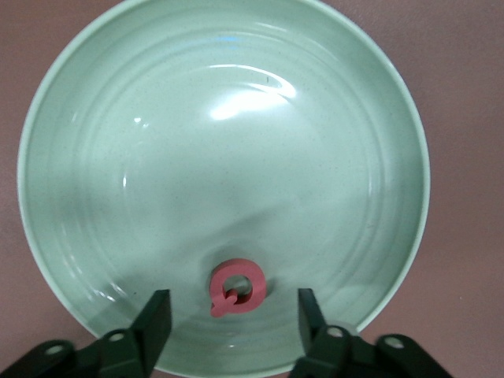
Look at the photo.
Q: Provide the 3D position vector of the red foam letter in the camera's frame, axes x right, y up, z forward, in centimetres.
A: (-1.0, -5.7, 17.9)
